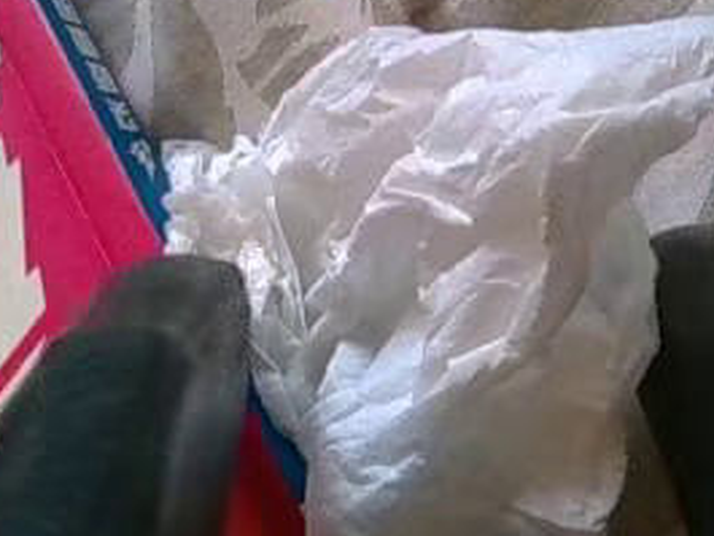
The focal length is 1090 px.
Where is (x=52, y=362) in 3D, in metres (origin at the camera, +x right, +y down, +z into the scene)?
(-0.023, 0.007, 0.085)

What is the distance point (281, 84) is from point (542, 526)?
0.199 feet

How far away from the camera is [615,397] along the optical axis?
91mm

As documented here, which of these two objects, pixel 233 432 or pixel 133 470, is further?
pixel 233 432

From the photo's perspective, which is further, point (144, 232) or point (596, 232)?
point (144, 232)

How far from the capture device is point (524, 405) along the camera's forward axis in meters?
0.091

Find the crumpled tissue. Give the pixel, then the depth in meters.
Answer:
(451, 294), 0.093 meters

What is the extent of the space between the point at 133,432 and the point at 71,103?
6.1 cm

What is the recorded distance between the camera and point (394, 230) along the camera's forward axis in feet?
0.316

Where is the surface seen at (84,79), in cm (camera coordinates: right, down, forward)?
(-3.1, -2.2, 12.7)

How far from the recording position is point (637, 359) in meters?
0.097

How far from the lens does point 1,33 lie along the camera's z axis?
13.2cm

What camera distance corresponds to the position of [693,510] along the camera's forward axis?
96mm

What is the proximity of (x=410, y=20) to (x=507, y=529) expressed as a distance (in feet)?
0.201

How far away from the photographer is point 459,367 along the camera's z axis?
0.300 ft

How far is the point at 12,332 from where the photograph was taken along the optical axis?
0.121 metres

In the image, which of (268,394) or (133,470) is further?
(268,394)
